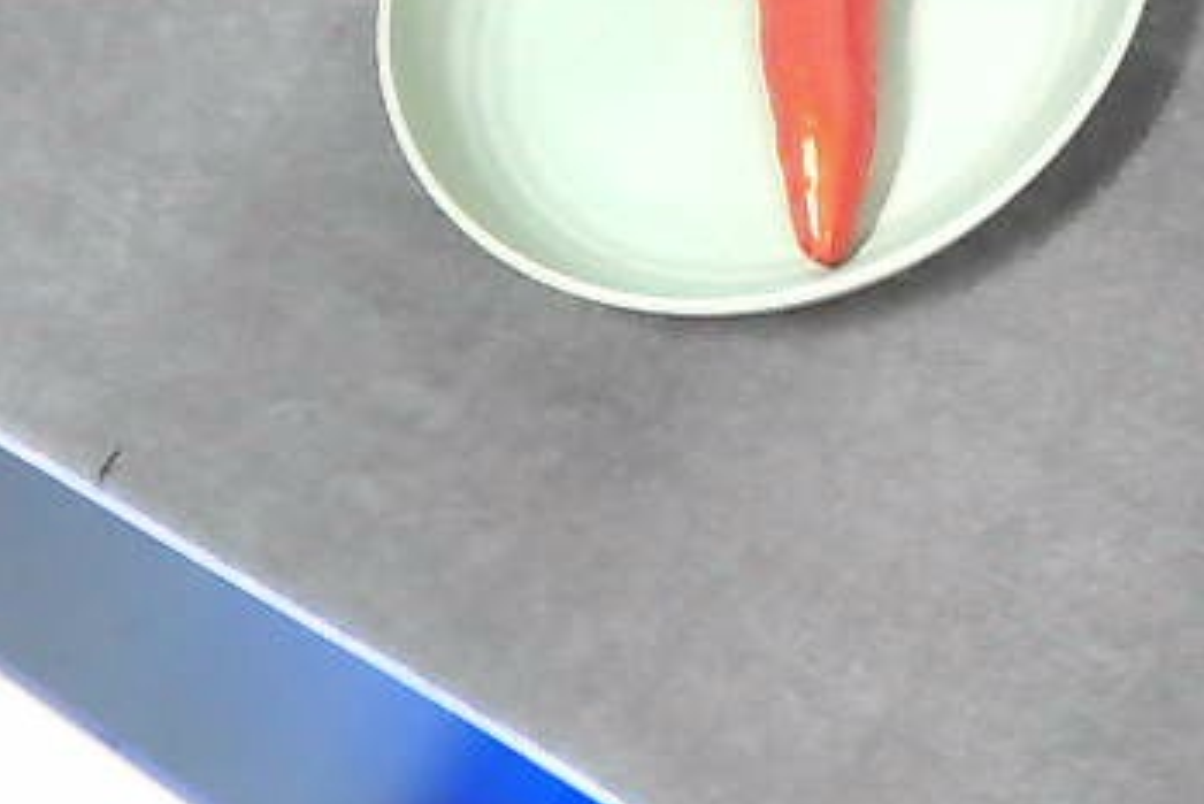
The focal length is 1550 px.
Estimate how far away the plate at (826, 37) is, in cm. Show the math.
Real span ≈ 19.0 cm
Endpoints: (381, 37), (1129, 37)
Span in the image = 1129 - 381 = 748 px
Distance from the camera = focal length * real span / span in the image = 1550 * 19.0 / 748 = 39.4 cm
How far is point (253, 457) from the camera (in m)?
0.404
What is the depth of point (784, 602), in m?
0.359
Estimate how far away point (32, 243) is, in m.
0.443
